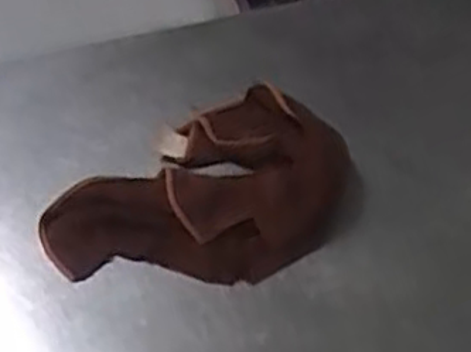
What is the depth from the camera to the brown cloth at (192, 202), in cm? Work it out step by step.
Opposite edges: (67, 279), (335, 129)
Real span across the view: about 23.0 cm
Span in the image = sqrt((335 - 67)^2 + (279 - 129)^2) = 307 px
Focal length: about 890 px
Depth = focal length * real span / span in the image = 890 * 23.0 / 307 = 66.7 cm
